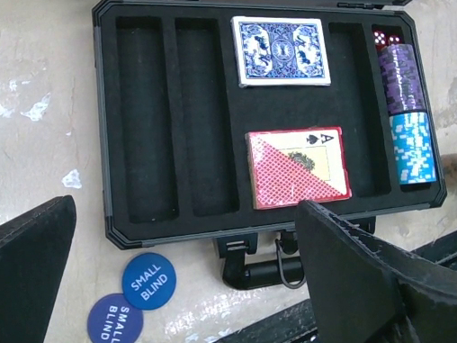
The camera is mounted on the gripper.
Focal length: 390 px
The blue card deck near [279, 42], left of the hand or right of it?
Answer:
right
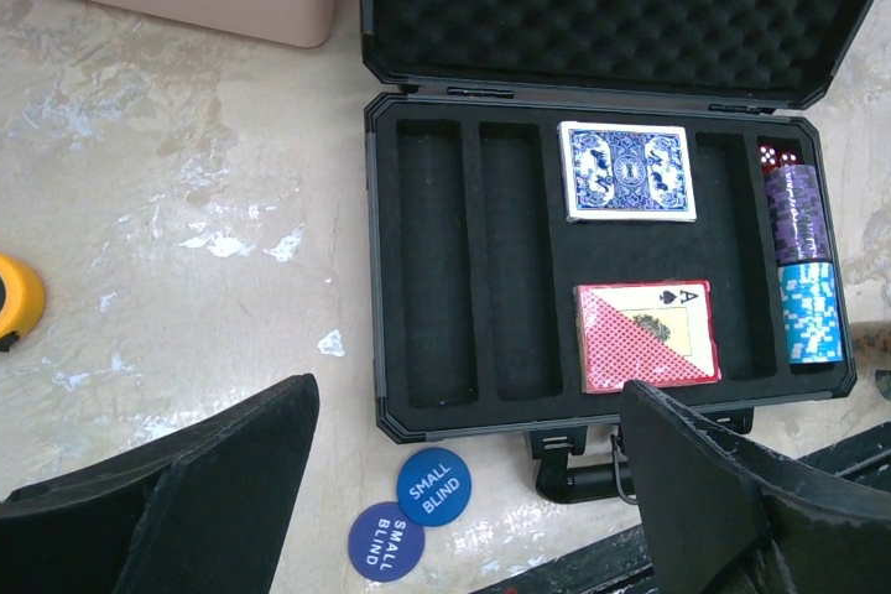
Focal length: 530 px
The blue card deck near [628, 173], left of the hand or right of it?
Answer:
right
